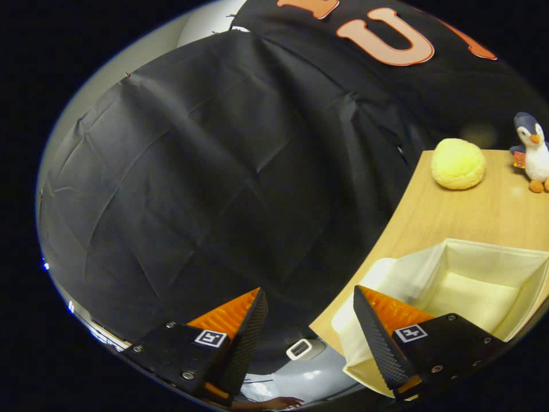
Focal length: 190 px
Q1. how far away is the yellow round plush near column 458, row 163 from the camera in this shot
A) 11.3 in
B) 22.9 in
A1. A)

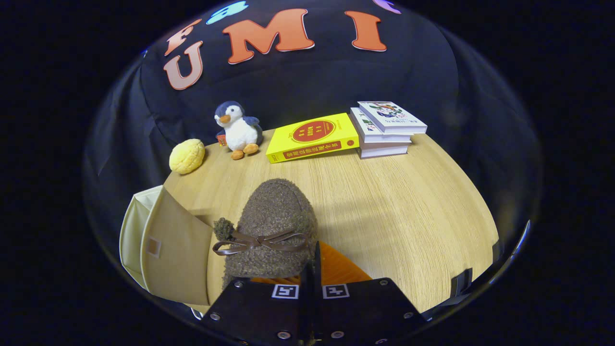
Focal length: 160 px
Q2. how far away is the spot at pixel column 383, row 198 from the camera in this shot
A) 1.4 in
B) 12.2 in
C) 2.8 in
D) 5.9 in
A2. B)

